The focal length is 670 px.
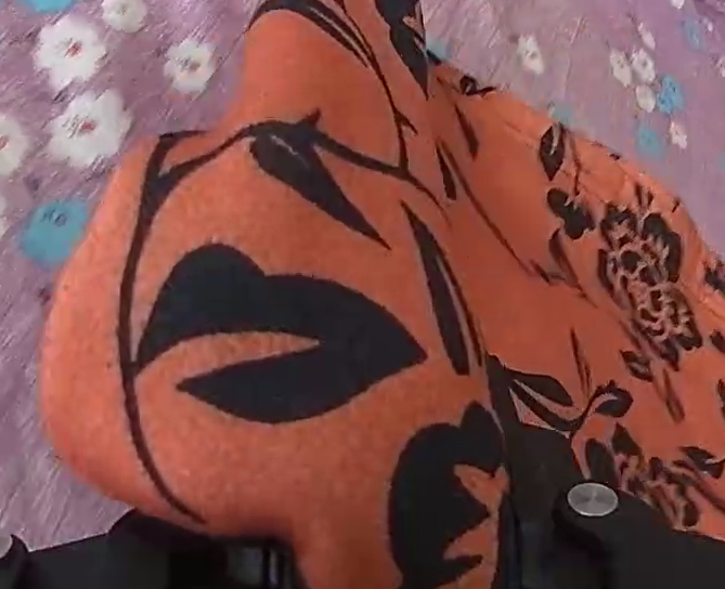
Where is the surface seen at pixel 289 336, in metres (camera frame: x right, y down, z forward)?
(-0.008, 0.005, 0.074)

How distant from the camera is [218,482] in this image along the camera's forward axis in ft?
0.223

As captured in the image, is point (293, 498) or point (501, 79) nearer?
point (293, 498)

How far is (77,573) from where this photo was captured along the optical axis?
77 mm

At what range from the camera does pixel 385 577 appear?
0.235 ft

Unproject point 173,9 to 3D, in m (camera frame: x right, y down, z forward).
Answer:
(-0.067, -0.098, 0.210)

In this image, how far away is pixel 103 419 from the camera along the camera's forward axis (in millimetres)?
69

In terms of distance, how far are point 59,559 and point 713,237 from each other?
39.6 centimetres

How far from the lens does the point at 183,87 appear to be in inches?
7.91

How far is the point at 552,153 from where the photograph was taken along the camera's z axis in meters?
0.261

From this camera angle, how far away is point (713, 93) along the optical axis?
17.81 inches

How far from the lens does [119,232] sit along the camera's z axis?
7.7 centimetres

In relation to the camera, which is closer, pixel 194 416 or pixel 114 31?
pixel 194 416

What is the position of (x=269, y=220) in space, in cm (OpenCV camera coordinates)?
(-1.1, -0.9, 7.8)

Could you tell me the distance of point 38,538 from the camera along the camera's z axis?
0.434 feet

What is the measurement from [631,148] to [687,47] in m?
0.182

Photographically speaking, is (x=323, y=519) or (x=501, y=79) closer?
(x=323, y=519)

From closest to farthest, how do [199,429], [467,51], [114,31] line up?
[199,429] → [114,31] → [467,51]

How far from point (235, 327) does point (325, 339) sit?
10 mm

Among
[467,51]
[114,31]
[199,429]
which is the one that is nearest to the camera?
[199,429]

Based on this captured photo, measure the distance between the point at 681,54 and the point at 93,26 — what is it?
0.429 metres

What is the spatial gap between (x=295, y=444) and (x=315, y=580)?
0.017 metres

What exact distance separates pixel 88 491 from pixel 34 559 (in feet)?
0.227
